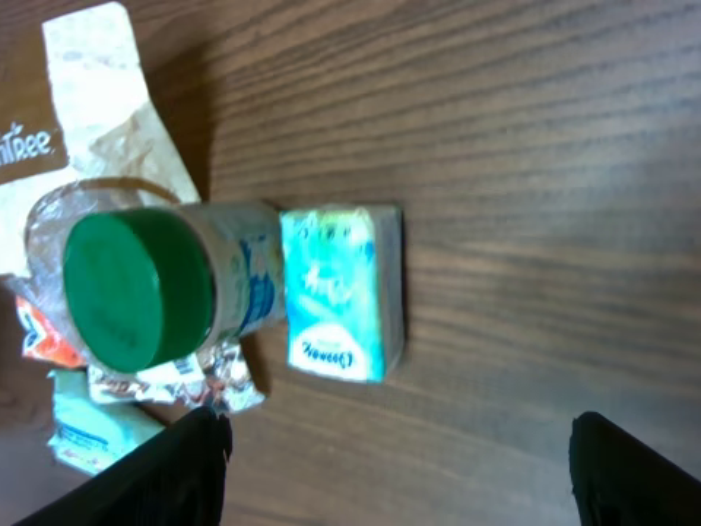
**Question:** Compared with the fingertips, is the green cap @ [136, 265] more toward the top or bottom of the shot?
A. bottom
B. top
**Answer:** B. top

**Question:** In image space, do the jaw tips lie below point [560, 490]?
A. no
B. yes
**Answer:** A. no

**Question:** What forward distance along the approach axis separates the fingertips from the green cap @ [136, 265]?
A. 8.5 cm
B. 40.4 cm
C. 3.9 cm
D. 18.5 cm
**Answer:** A. 8.5 cm

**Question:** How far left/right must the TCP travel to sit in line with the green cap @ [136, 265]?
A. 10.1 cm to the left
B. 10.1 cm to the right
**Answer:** A. 10.1 cm to the left

